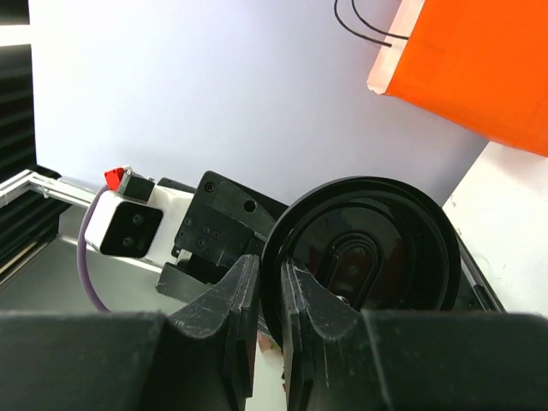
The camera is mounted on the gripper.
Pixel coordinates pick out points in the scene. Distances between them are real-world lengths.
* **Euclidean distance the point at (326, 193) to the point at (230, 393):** 88 mm.
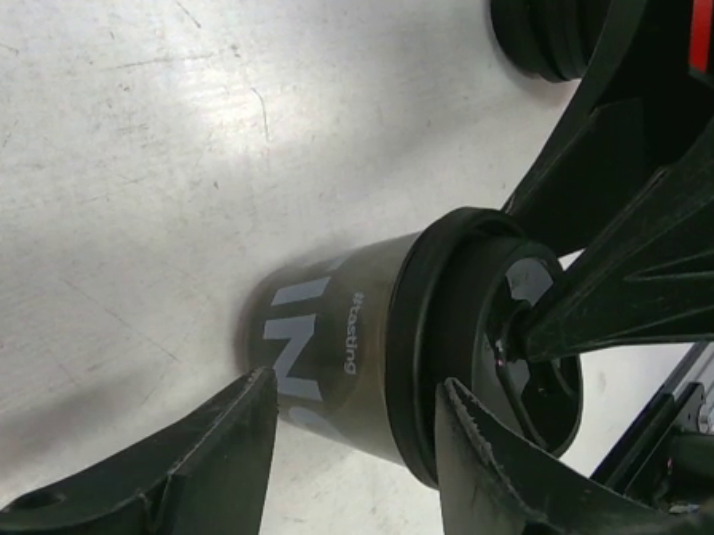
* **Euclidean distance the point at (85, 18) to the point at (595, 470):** 425 mm.
